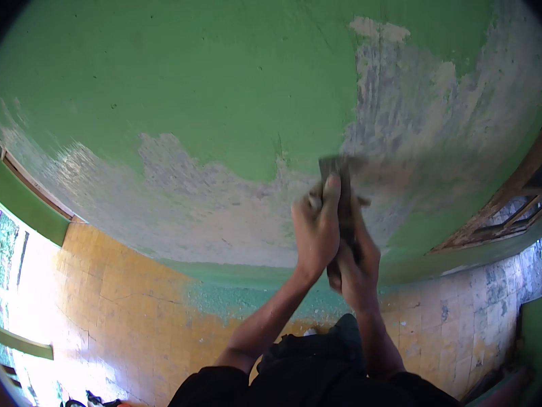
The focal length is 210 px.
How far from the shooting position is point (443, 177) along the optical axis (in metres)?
0.241

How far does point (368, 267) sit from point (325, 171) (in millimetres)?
136

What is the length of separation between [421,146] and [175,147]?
0.323 m

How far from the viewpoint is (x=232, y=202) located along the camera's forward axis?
0.368 meters

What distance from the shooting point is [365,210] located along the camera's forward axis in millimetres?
361

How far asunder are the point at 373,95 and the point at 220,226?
40.6 cm

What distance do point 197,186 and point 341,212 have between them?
9.05 inches

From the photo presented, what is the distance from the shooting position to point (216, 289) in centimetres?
157.3

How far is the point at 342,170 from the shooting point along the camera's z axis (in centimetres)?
25.0

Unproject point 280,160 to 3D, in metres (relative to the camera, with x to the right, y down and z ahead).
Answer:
(0.012, -0.055, 0.265)

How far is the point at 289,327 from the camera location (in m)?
1.313

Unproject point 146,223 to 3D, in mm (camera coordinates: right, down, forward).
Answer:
(-357, 57, 516)

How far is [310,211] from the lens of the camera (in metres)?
0.251

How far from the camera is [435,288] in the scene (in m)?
1.196

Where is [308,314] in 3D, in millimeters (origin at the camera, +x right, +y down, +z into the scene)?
(267, 812, 1352)

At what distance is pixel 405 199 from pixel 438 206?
10.6 cm

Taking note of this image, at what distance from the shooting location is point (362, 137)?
214 millimetres
